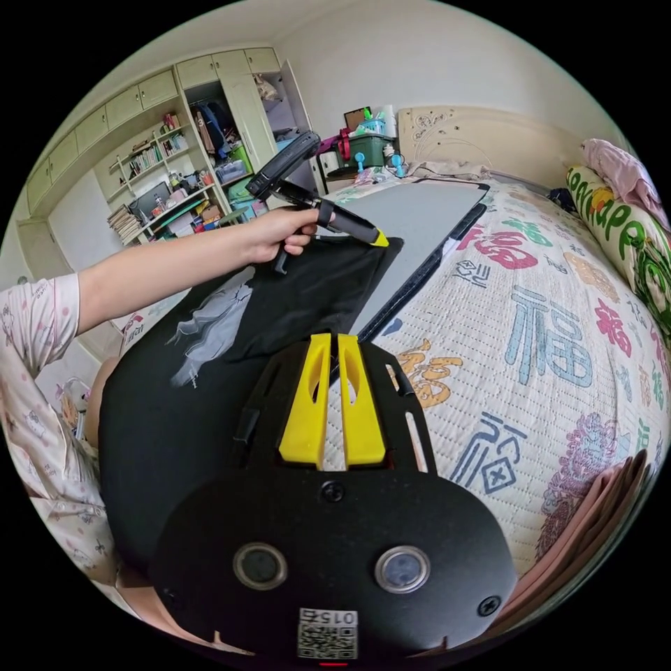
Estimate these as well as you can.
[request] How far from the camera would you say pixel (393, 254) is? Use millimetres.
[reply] 340 mm
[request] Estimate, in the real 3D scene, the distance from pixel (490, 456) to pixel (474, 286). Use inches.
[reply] 9.7 in
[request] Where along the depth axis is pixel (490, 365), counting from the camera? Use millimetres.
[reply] 185 mm
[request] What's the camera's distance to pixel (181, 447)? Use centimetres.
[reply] 18.6 cm
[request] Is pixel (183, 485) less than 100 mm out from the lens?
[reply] No
